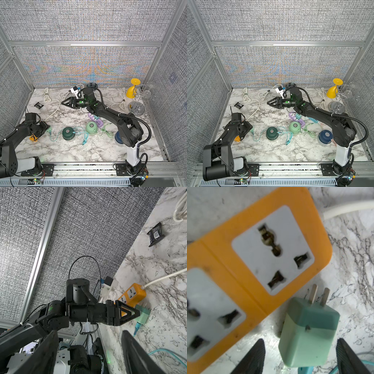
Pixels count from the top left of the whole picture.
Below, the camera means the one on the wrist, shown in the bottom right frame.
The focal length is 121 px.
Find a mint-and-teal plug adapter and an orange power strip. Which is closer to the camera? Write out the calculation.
Mint-and-teal plug adapter: pixel (308, 334), depth ≈ 9.2 cm
Orange power strip: pixel (226, 270), depth ≈ 5.6 cm
Comparison: 5.6 < 9.2
Answer: orange power strip
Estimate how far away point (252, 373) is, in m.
0.070
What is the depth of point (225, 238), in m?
0.054
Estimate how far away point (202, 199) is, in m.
0.069
